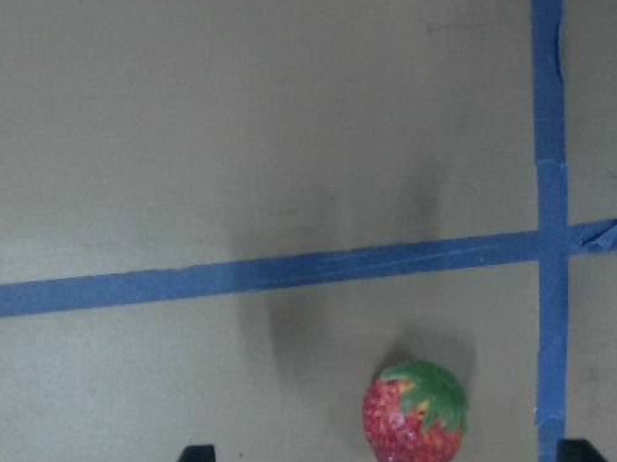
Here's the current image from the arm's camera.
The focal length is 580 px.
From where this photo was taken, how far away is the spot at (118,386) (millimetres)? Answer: 183 millimeters
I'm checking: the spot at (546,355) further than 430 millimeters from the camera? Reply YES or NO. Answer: NO
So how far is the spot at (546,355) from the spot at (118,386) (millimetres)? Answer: 139 millimeters
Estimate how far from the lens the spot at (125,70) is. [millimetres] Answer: 169 millimeters
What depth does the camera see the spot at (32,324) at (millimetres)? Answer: 178 millimeters
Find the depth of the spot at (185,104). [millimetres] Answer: 171 millimeters
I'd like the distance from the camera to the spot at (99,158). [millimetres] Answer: 172 millimeters
